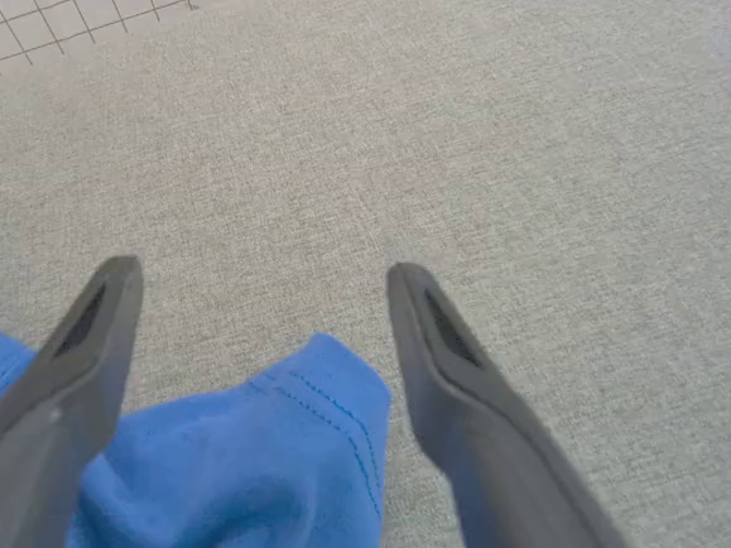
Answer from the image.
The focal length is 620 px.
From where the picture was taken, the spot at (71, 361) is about 3.1 inches away.
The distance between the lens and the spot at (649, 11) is 11.7 inches.
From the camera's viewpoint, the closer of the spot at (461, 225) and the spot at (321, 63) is the spot at (461, 225).
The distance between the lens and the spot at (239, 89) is 11.5 inches.
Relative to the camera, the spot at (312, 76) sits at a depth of 11.5 inches.
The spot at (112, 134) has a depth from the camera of 11.0 inches.
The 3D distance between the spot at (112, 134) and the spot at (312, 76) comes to 3.9 inches.
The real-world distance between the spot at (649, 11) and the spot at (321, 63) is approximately 5.8 inches.
